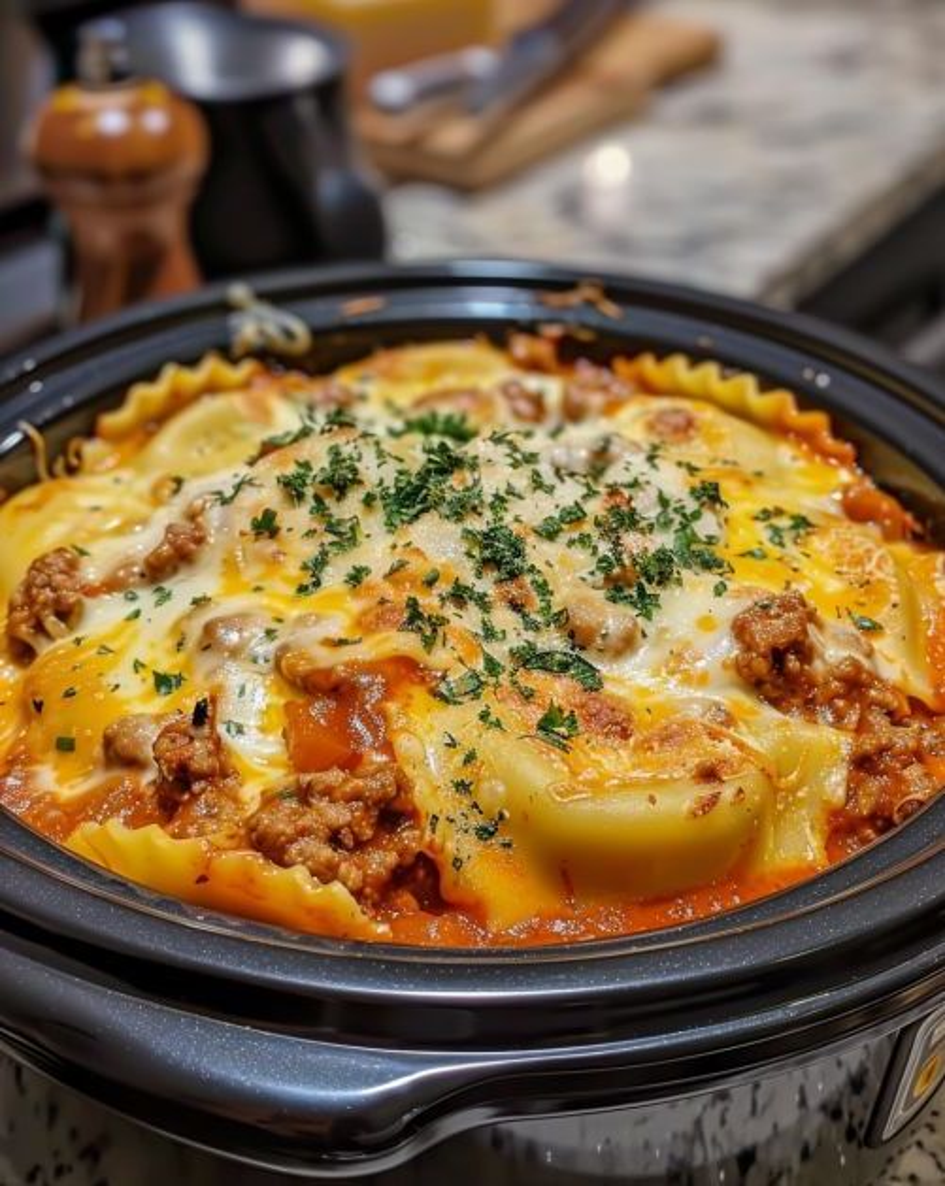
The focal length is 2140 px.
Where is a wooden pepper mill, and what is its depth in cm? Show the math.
Pixel: (119, 176)
Edge pixels: (100, 21), (138, 300)
Size in pixels = sqrt((138 - 100)^2 + (300 - 21)^2) = 282 px
Physical size: about 12.5 cm
Depth = focal length * physical size / size in pixels = 2140 * 12.5 / 282 = 94.9 cm
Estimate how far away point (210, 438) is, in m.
0.753
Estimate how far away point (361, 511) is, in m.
0.666
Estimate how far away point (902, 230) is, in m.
1.329
